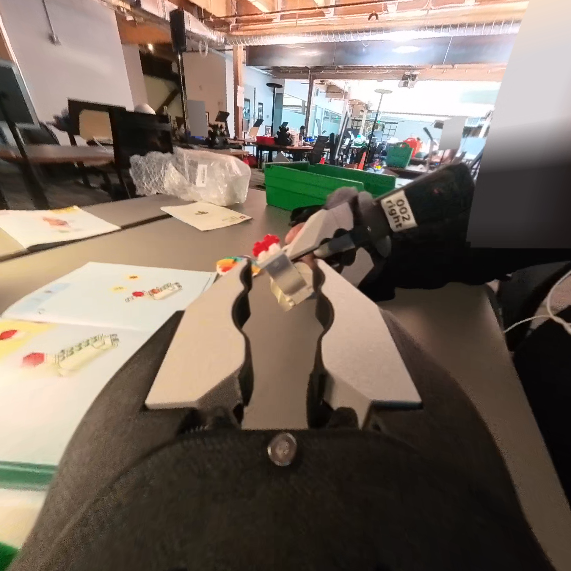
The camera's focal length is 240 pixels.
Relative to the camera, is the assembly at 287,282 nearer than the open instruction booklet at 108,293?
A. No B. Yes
B
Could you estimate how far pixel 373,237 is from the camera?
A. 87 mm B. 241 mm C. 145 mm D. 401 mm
B
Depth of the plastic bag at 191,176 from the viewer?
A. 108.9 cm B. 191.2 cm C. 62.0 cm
C
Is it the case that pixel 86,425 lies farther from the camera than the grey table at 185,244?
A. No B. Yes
A
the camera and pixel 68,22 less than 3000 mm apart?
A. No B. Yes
A
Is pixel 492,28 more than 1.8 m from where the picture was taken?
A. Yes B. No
A
